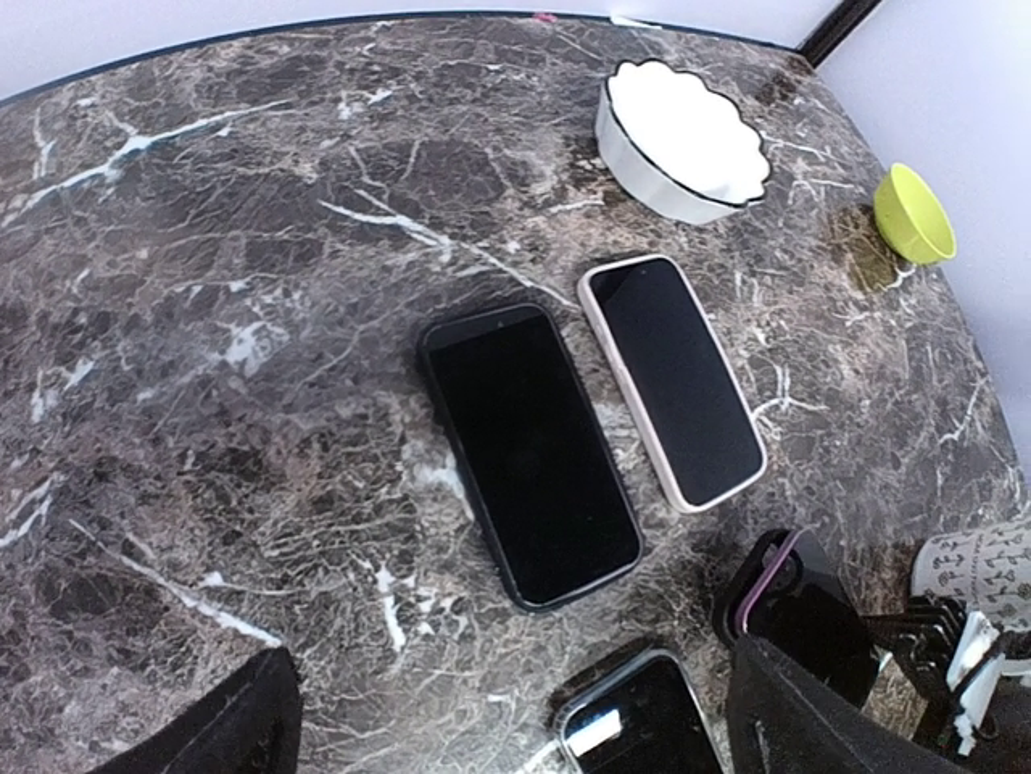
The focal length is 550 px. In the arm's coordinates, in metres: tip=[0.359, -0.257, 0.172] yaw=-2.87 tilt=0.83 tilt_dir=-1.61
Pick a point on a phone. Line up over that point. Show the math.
Phone: pixel (793, 610)
Spot straight below the gripper: (404, 626)
Gap right in the picture ≈ 0.202 m
Gap up in the picture ≈ -0.006 m (measured in the arm's xy plane; from this camera angle, the point appears above the landing spot)
Picture right, in the arm's axes = (cos(yaw), sin(yaw)) = (cos(-2.87), sin(-2.87)) = (-0.963, -0.268)
Picture up, in the arm's axes = (-sin(yaw), cos(yaw)) = (0.268, -0.963)
Move = gap right × picture right + gap up × picture up = 0.202 × (-0.963, -0.268) + (-0.006) × (0.268, -0.963) = (-0.196, -0.048) m
New position = tip + move = (0.359, -0.257) + (-0.196, -0.048) = (0.163, -0.305) m
Length of the move = √((-0.196)² + (-0.048)²) = 0.202 m
Already lined up (within 0.02 m)? 0.202 ≥ 0.02, so no
